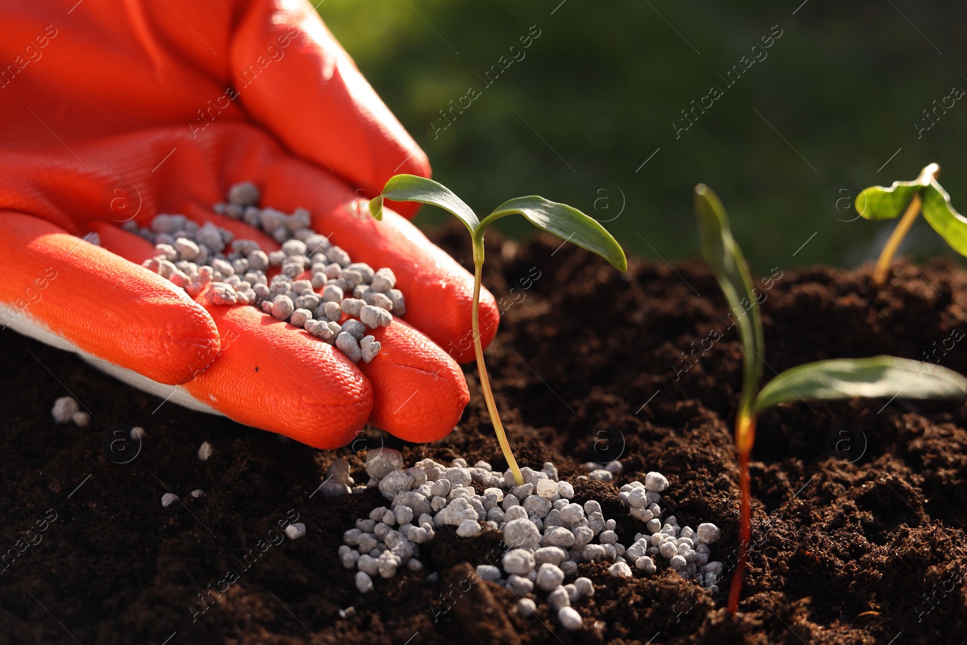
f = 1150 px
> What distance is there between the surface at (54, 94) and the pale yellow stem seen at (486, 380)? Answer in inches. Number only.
5.2
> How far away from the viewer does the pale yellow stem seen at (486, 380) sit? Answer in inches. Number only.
9.5
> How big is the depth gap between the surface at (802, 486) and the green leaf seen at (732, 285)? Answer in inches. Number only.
2.5
